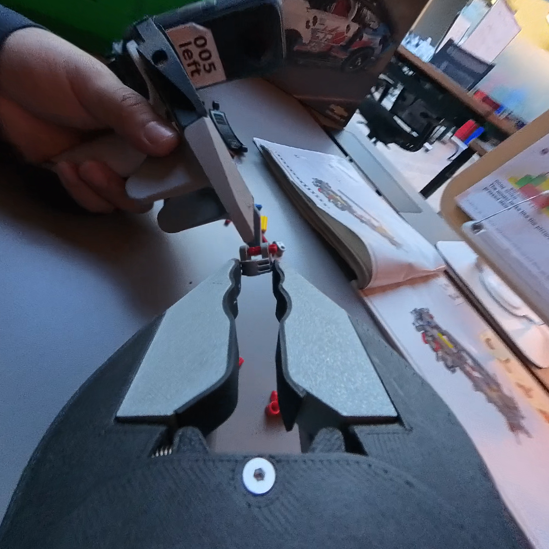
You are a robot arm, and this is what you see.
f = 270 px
- Between the point at 228,255 and the point at 493,262, which is further from where the shot was taken? Use a full sentence.
- Between the point at 228,255 and the point at 493,262, the one that lies farther from the camera is the point at 493,262.
- Let me check the distance from the point at 493,262 to the point at 292,472. Measure in cm. Use a full sentence.
- The actual distance between the point at 493,262 and the point at 292,472 is close to 41.8 centimeters.
- Out of the point at 164,248 and the point at 292,472, which is closer in? Use a full sentence.
- Of the point at 164,248 and the point at 292,472, the lower depth value goes to the point at 292,472.
- Estimate how far from the lens the point at 172,226 is. Measure in cm. Use a full sentence.
- The range from the camera to the point at 172,226 is 17.6 centimeters.
